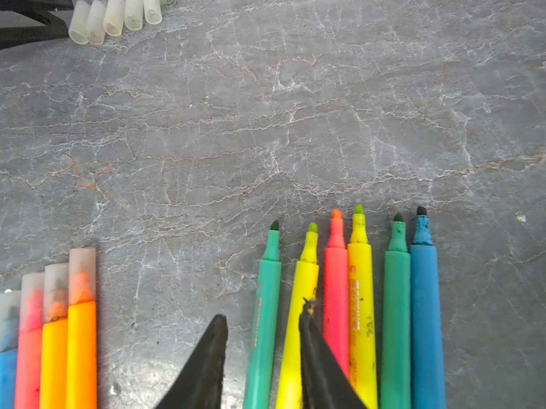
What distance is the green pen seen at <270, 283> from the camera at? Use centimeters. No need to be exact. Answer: Roughly 15 cm.
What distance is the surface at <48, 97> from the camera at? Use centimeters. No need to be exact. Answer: Roughly 20 cm.
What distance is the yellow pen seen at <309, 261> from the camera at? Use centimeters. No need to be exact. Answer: Roughly 16 cm.
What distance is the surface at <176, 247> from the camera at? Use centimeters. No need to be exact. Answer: Roughly 17 cm.
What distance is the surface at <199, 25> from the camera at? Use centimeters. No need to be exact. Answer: Roughly 22 cm.
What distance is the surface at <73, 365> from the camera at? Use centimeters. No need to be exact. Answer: Roughly 14 cm.
